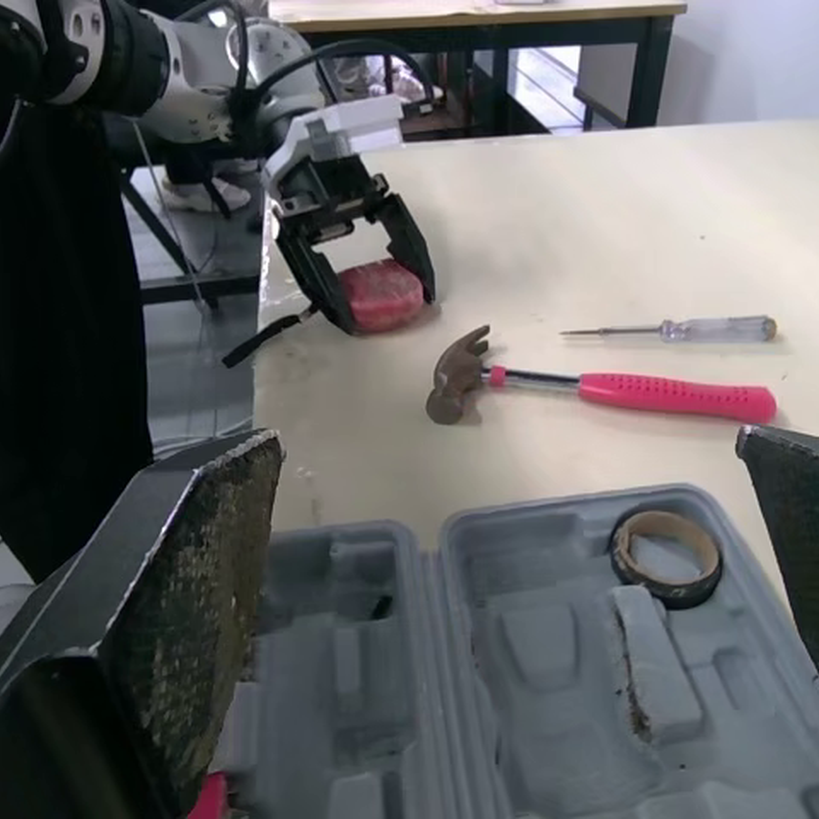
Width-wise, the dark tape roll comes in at 43mm.
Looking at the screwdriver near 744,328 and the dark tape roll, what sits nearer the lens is the dark tape roll.
